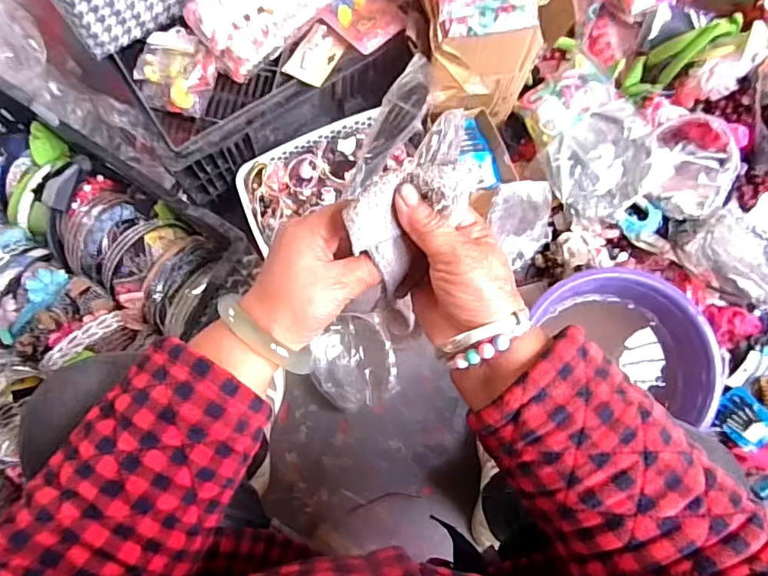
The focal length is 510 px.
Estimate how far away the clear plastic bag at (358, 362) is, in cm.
81.6
